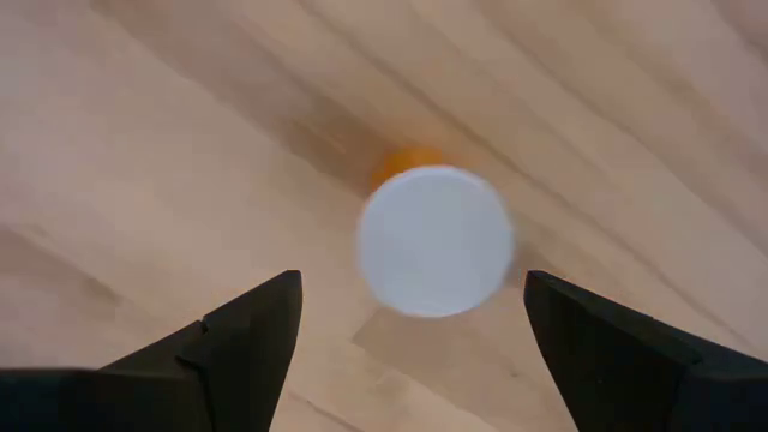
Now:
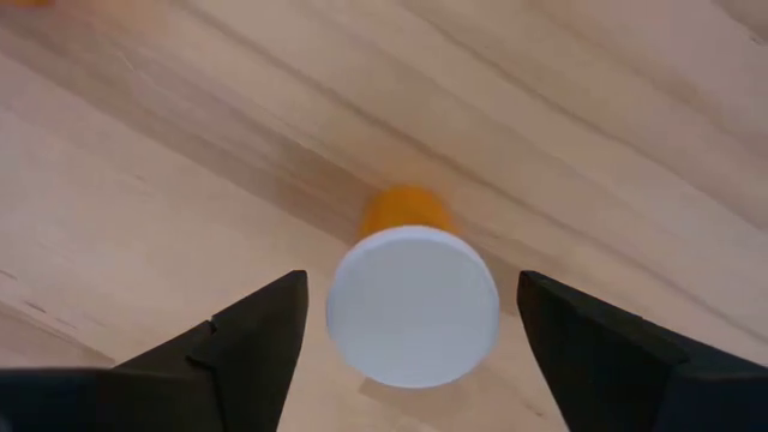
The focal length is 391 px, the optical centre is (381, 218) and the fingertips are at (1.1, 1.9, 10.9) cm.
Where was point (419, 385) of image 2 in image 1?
[431, 315]
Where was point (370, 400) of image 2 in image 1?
[359, 349]
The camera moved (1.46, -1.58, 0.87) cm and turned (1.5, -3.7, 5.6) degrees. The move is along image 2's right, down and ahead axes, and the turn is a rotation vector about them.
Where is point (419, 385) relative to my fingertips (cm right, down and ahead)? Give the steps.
In image 1: (431, 315)
Lens distortion: small
With the camera's turn undone = (431, 315) rotated by (-1.5, 3.7, -5.6) degrees = (467, 320)
Shift in y = 320 - 385 = -65 px
Pixels from centre = 320 - 218 = 102 px
Depth = (focal length * move down - pixels from centre * move ahead) / shift = (391 * (-1.58) - 102 * 0.87) / (-65) = (-617.78 - 88.74) / (-65) = -706.52 / (-65) = 10.9 cm
Right of the camera = (x - centre x) * depth / focal length = (419 - 381) * 10.9 / 391 = 1.1 cm
Down from the camera = (y - centre y) * depth / focal length = (385 - 218) * 10.9 / 391 = 4.7 cm
Offset = (right, down, depth) - fingertips = (1.1, 4.7, 10.9) - (1.1, 1.9, 10.9) = (0.0, 2.8, 0.0) cm
Between the fingers? no
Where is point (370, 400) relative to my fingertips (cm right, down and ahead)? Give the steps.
In image 1: (359, 349)
Lens distortion: small
With the camera's turn undone = (359, 349) rotated by (-1.5, 3.7, -5.6) degrees = (398, 361)
Shift in y = 361 - 400 = -39 px
Pixels from centre = 361 - 218 = 143 px
Depth = (focal length * move down - pixels from centre * move ahead) / shift = (391 * (-1.58) - 143 * 0.87) / (-39) = (-617.78 - 124.41) / (-39) = -742.19 / (-39) = 19.0 cm
Right of the camera = (x - centre x) * depth / focal length = (370 - 381) * 19.0 / 391 = -0.5 cm
Down from the camera = (y - centre y) * depth / focal length = (400 - 218) * 19.0 / 391 = 8.8 cm
Offset = (right, down, depth) - fingertips = (-0.5, 8.8, 19.0) - (1.1, 1.9, 10.9) = (-1.6, 6.9, 8.1) cm
Between the fingers? no
